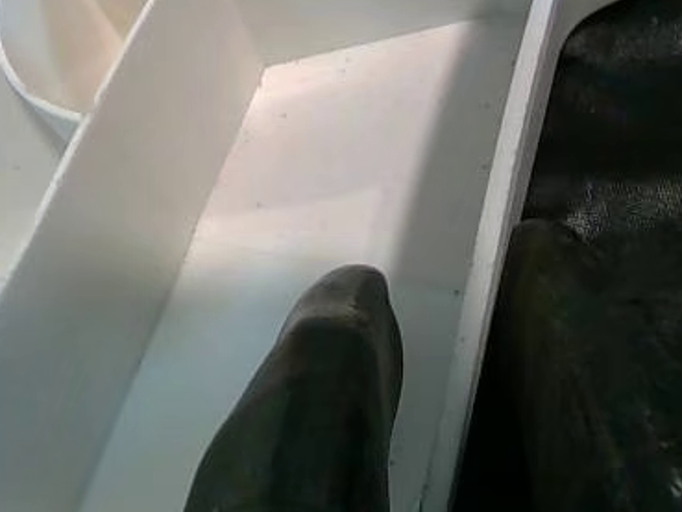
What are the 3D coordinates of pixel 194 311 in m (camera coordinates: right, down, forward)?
(-0.026, 0.010, 0.137)

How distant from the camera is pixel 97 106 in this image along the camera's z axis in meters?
0.118

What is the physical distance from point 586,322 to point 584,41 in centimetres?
7.6

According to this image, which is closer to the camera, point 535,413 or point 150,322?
point 535,413

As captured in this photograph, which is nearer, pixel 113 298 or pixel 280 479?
pixel 280 479

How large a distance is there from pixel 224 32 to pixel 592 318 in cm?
10.1

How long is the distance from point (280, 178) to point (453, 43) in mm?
44

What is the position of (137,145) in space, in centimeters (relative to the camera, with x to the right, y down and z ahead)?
(-3.4, -1.9, 12.7)

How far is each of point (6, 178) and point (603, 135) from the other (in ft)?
0.360

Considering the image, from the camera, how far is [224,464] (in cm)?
6.6

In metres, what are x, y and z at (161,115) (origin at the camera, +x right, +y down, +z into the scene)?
(-0.032, -0.025, 0.133)

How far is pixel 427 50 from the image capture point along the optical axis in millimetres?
149

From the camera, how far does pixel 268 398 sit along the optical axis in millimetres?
70

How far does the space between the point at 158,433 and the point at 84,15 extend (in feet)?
0.276

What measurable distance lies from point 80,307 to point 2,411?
0.75 inches

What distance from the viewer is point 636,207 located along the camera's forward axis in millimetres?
115

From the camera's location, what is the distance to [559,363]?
69mm

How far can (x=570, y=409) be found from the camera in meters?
0.065

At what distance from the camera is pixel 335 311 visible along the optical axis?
0.265ft

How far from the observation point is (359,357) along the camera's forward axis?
0.242ft
